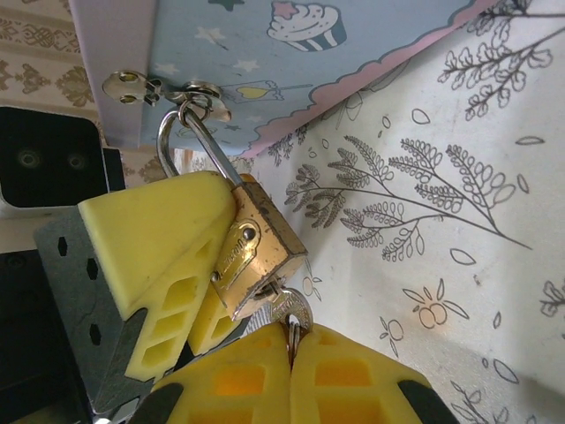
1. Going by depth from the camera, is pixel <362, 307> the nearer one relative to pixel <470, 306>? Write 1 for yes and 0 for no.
0
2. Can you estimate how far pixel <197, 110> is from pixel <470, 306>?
4 inches.
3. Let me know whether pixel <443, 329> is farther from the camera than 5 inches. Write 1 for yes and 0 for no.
0
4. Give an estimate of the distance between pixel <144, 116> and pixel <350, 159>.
3 inches.
